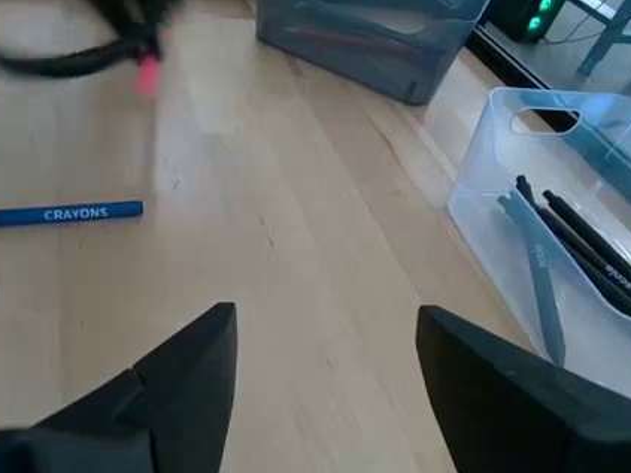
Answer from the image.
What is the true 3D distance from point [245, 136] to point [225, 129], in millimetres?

15

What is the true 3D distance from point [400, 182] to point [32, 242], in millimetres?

239

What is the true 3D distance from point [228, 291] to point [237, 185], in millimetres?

85

